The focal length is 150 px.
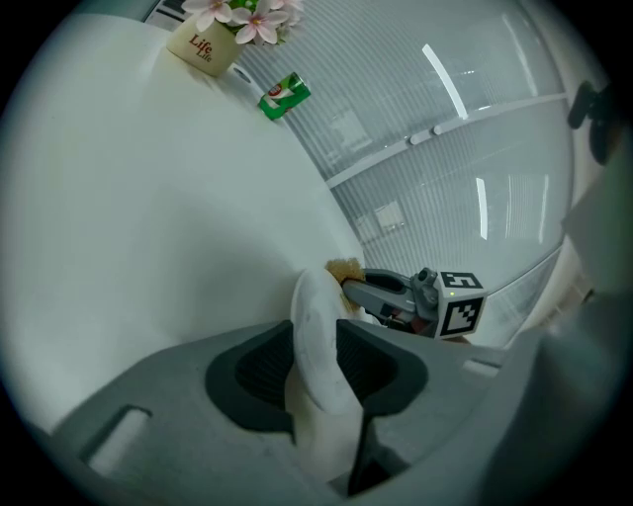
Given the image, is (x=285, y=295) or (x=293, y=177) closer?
(x=285, y=295)

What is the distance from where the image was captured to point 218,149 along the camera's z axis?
11.3 cm

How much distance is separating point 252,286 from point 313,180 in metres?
0.325

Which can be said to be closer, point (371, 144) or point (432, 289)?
point (432, 289)

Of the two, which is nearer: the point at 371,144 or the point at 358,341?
the point at 358,341

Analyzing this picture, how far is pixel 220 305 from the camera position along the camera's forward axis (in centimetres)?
7.4

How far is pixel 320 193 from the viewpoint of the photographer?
36.7 cm

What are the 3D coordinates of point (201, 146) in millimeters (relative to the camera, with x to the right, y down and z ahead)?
(-100, -90, 96)

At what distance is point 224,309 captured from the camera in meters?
0.075

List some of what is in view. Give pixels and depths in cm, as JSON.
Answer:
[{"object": "scrubber", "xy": [345, 271], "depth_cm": 20.7}]

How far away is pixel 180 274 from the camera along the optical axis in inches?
2.42

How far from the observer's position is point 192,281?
0.216 ft

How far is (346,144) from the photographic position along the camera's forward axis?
44.3 centimetres

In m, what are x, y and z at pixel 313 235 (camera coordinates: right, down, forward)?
(-0.004, -0.021, 0.225)

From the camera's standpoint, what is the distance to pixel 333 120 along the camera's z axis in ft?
1.323

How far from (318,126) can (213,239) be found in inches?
21.19

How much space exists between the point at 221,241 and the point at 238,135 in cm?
15.5
